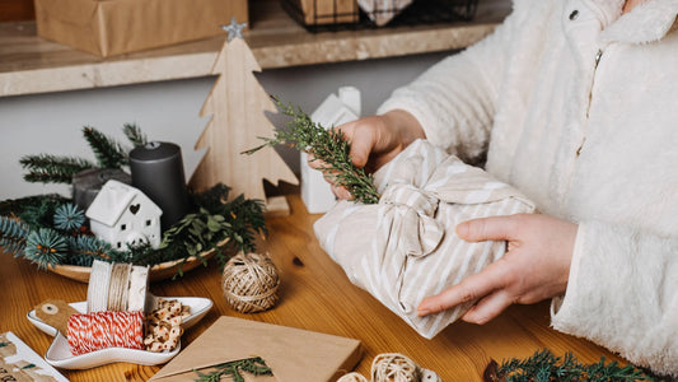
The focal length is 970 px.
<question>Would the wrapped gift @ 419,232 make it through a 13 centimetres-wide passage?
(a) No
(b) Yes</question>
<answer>a</answer>
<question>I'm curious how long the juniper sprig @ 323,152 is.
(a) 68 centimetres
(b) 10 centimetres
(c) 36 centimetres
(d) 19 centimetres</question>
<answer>d</answer>
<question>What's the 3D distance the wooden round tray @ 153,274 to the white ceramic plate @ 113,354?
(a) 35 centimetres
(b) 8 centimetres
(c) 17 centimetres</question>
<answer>c</answer>
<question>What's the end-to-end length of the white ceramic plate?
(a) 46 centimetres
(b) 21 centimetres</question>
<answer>b</answer>
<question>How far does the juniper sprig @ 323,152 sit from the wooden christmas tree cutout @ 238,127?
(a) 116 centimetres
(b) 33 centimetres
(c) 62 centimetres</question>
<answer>b</answer>
